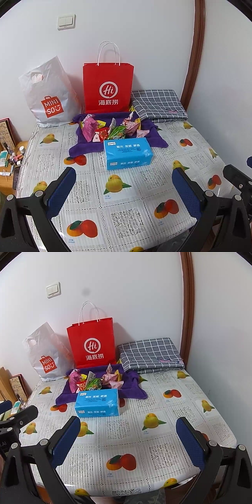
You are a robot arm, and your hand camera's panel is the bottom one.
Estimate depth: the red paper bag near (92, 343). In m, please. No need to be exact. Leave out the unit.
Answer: 0.56
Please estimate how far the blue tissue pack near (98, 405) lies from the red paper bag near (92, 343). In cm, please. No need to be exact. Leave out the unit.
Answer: 33
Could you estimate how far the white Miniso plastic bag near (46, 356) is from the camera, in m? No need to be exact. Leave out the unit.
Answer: 0.52
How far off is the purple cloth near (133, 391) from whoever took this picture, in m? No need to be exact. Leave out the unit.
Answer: 0.47
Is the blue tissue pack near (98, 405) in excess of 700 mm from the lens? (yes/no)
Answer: no
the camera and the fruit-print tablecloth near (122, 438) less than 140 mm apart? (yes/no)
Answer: no
